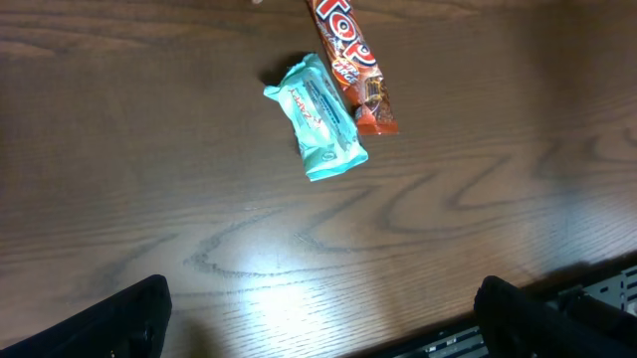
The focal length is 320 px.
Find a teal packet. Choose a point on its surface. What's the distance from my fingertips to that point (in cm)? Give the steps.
Where the fingertips would meet: pixel (318, 294), depth ≈ 9.5 cm
Teal packet: pixel (332, 150), depth ≈ 31.4 cm
Ahead = object depth − fingertip depth = 31.4 − 9.5 = 21.9 cm
Right of the fingertips ≈ 1.2 cm
Down from the fingertips ≈ -6.2 cm
Straight-line distance = √(ahead² + right² + down²) = √(21.9² + 1.2² + (-6.2)²) = 22.8 cm
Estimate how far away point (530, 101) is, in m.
0.42
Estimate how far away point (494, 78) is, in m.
0.41
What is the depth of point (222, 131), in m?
0.33
